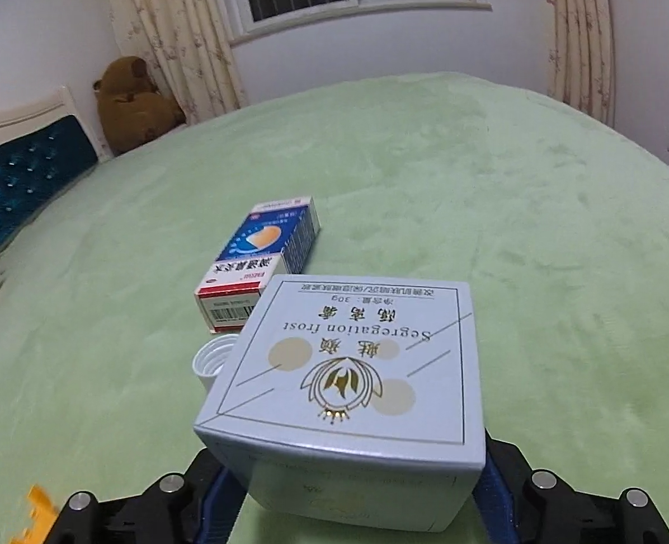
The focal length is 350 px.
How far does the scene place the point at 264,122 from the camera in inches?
29.95

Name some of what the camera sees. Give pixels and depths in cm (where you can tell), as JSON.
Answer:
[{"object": "green bedspread", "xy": [524, 209], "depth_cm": 21.9}, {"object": "blue-and-white medicine box", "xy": [259, 265], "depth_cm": 17.4}, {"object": "white ribbed cap", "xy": [214, 360]}]

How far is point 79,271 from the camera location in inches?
14.00

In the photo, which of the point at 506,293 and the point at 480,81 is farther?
the point at 480,81

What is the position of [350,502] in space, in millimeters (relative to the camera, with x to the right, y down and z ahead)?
(3, 57, 72)

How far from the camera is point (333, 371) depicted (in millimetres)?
75

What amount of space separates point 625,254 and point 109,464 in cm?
31.6

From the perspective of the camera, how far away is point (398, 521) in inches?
2.98

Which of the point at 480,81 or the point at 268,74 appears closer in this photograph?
the point at 480,81

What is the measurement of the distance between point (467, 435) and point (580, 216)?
0.716 feet

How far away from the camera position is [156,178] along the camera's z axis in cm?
62.3

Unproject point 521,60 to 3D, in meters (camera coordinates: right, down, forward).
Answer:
(0.952, -1.202, 1.400)

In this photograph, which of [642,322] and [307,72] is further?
[307,72]

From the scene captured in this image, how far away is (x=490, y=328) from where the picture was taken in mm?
141

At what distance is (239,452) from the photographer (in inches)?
2.62

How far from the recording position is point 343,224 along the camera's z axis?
251mm

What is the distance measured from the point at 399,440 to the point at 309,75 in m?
2.001

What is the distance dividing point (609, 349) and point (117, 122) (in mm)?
2161
